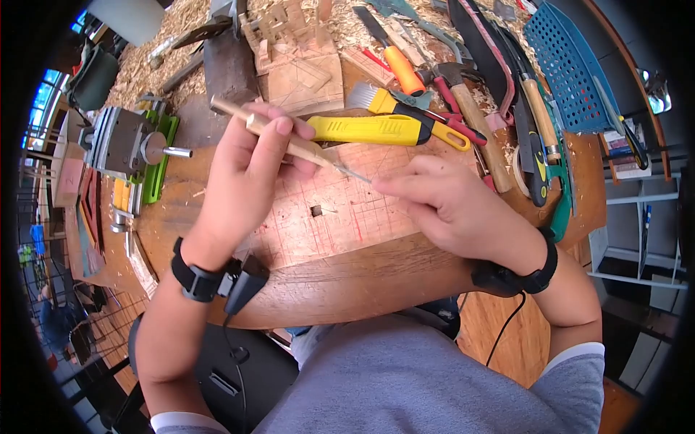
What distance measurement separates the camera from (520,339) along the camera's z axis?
3.348 ft

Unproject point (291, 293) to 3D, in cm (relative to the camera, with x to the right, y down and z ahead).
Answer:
(-7.7, 9.3, 25.2)

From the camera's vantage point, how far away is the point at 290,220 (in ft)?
0.779

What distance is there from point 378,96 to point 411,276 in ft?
0.719

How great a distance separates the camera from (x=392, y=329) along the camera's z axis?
31.3 centimetres

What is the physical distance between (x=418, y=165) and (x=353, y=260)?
0.422 feet

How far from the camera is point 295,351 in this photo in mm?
422

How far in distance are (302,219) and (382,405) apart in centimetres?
22.6

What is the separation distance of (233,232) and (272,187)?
4.9cm

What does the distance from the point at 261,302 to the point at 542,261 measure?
31.7 centimetres

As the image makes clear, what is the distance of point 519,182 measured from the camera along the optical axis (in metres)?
0.250

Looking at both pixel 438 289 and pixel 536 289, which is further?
pixel 438 289

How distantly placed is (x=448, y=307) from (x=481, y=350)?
101.1 cm

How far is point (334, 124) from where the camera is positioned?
8.95 inches

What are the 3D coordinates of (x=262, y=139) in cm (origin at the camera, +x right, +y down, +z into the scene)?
(-7.1, -6.0, 15.4)

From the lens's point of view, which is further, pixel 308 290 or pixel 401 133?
pixel 308 290

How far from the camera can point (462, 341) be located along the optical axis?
1.016 m

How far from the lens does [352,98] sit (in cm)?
24.0

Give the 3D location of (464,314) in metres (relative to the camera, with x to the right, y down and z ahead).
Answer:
(0.596, 0.531, 1.024)

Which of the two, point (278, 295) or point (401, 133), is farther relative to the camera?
point (278, 295)

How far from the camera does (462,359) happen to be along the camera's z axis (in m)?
0.228
